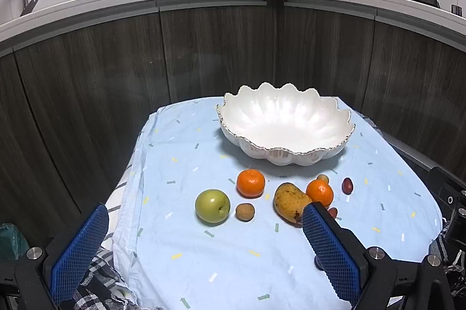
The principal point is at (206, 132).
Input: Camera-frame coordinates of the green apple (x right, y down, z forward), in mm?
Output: (8, 89, 303)
